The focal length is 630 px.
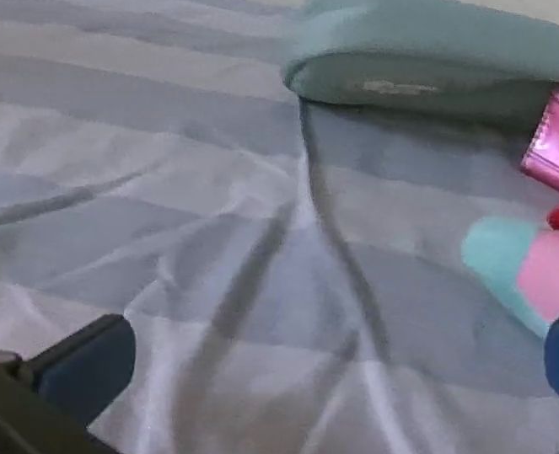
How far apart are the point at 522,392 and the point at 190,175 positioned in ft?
0.525

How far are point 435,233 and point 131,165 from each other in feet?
0.438

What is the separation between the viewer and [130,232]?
0.750 ft

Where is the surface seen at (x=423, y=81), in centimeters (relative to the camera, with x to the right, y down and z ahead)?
(7.3, -7.4, 30.7)

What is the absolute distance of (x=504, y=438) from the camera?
169 mm

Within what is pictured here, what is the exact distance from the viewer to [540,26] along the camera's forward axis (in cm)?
28.5

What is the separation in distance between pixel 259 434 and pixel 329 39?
0.190 meters

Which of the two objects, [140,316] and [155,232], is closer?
[140,316]

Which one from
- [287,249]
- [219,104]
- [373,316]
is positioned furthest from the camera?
[219,104]

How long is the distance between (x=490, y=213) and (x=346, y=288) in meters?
0.097

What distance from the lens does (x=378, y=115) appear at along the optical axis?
1.132 ft

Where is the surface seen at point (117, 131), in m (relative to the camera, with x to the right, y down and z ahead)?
(-0.079, -0.045, 0.294)

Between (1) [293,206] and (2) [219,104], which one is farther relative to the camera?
(2) [219,104]

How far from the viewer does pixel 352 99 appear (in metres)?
0.327

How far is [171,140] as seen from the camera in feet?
0.959

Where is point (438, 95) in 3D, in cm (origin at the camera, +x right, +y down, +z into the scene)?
(8.4, -6.9, 31.8)

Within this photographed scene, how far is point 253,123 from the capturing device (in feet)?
1.039

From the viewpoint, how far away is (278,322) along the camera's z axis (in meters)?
0.199

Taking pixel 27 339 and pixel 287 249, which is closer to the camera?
pixel 27 339

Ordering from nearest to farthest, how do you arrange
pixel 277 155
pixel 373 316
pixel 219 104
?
1. pixel 373 316
2. pixel 277 155
3. pixel 219 104

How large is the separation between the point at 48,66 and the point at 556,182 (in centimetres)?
29.9

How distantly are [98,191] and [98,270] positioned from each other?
5.1cm

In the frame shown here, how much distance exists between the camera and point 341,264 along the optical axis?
0.744 feet
